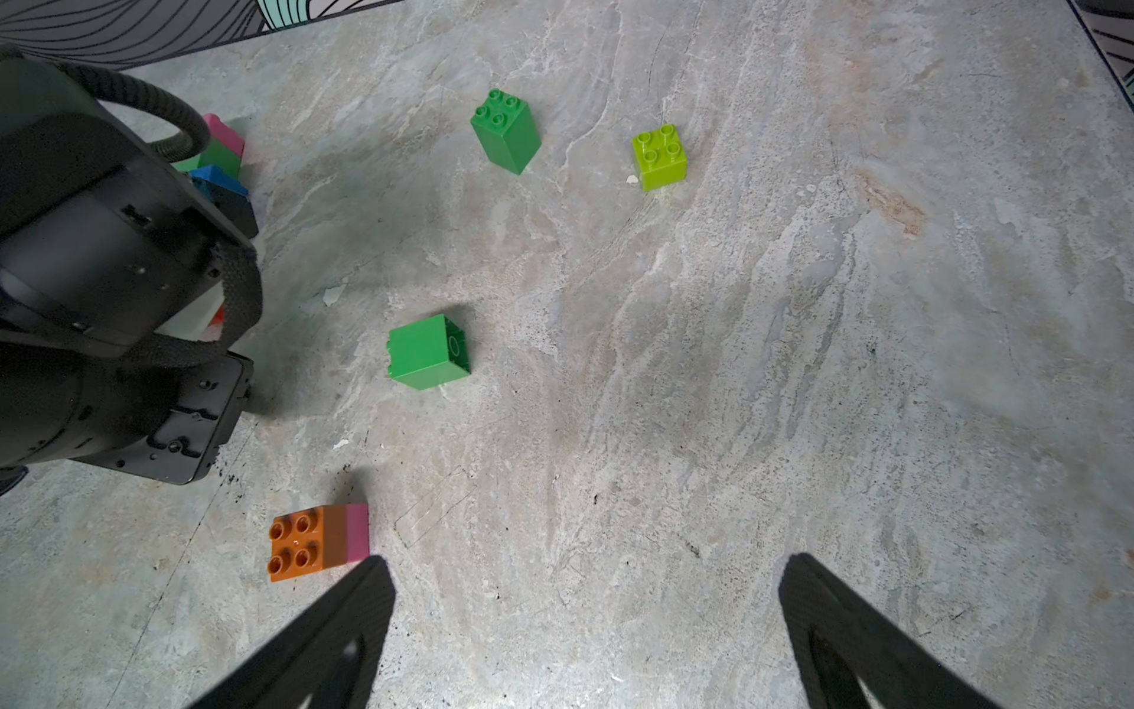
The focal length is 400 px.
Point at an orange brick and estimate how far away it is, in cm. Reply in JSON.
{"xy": [309, 535], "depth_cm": 22.2}
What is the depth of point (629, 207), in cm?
29.8
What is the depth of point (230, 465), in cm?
28.7
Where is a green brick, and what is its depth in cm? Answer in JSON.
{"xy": [502, 122], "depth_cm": 28.7}
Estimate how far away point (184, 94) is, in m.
0.429
